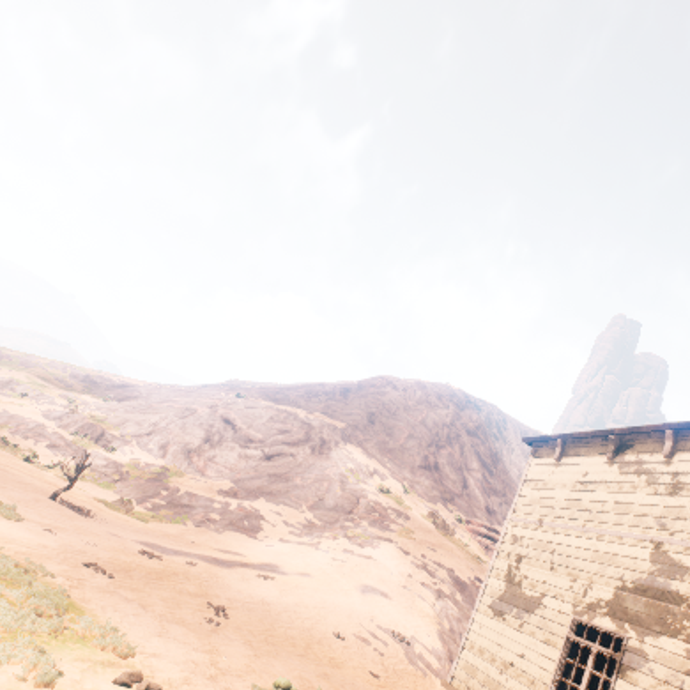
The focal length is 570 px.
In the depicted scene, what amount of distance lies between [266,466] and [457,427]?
25046 millimetres

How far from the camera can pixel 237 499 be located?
3177cm

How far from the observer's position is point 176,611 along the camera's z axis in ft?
39.7

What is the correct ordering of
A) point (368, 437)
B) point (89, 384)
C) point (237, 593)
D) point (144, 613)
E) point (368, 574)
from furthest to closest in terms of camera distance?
point (89, 384), point (368, 437), point (368, 574), point (237, 593), point (144, 613)

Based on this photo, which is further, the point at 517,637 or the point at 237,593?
the point at 237,593

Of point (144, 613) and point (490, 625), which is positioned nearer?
point (144, 613)

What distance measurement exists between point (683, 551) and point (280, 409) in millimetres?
36698

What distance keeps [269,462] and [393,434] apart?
52.0 feet

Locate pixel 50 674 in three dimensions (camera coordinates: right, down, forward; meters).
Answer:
(-3.27, 3.73, 6.28)

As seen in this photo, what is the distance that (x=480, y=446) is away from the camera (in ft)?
187

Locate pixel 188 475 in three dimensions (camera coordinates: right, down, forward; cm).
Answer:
(-923, 803, 3380)

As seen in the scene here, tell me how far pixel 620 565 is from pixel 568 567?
52.6 inches

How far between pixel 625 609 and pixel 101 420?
121 ft

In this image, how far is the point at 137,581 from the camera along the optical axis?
13016 millimetres

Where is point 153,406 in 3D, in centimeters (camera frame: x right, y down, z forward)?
(-1439, 500, 4345)

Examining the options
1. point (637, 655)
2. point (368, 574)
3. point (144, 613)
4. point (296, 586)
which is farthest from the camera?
point (368, 574)

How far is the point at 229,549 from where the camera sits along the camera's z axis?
22329 millimetres

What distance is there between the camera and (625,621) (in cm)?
892

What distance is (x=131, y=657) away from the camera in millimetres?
8277

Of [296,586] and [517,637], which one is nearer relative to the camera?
[517,637]

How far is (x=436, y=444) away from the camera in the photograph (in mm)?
51648

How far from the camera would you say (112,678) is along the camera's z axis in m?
7.26

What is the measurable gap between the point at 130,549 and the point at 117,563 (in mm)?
2633
